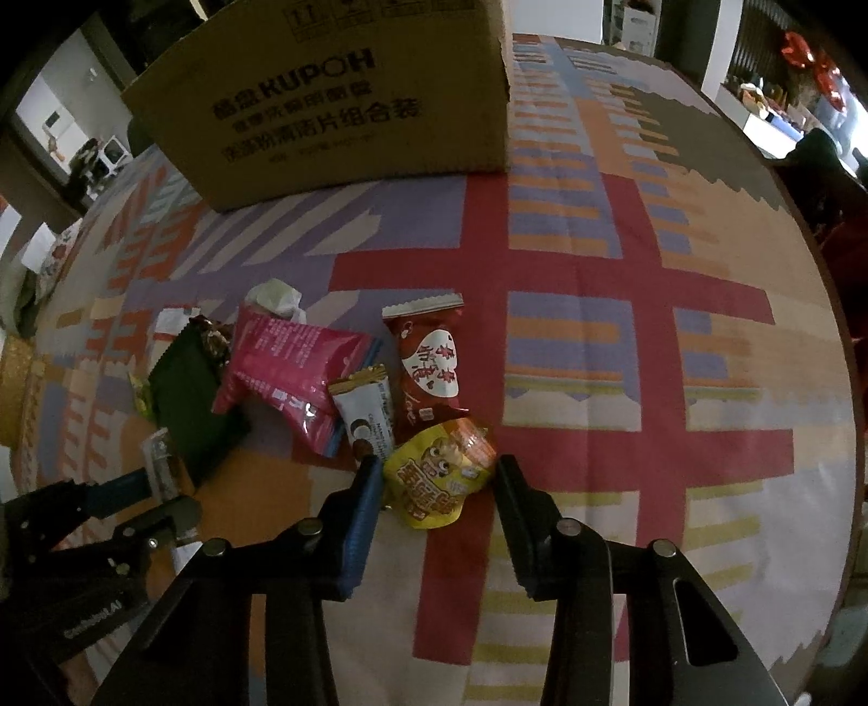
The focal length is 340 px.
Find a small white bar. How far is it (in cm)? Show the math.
Pixel: (362, 416)
Opposite edges: (344, 426), (393, 407)
Span in pixels = √((393 - 344)² + (426 - 407)²) = 53 px
Physical span ≈ 2.2 cm
Depth = focal length · physical span / span in pixels = 340 · 2.2 / 53 = 14.1 cm
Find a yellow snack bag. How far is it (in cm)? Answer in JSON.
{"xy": [440, 481], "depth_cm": 11.3}
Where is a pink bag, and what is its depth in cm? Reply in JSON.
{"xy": [296, 370], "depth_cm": 13.1}
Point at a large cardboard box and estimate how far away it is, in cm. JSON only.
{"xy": [337, 103], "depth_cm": 12.7}
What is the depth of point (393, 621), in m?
0.113
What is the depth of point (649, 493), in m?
0.114
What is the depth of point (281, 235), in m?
0.189
